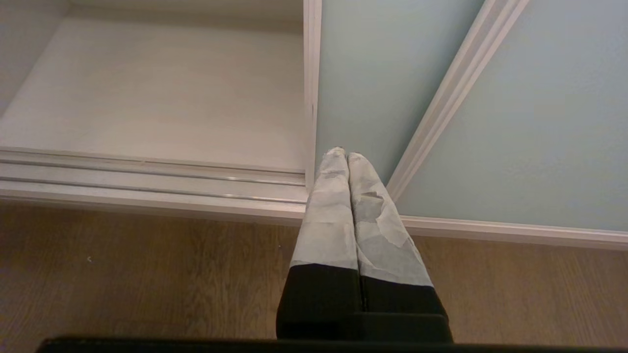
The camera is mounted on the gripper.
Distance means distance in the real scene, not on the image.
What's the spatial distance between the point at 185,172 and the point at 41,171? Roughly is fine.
0.30 m.
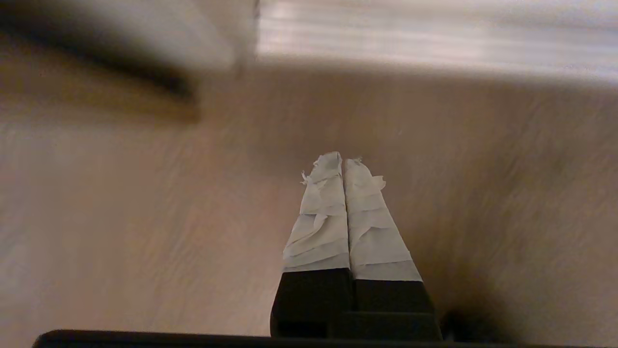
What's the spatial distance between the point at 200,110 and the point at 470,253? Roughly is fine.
0.61 m.
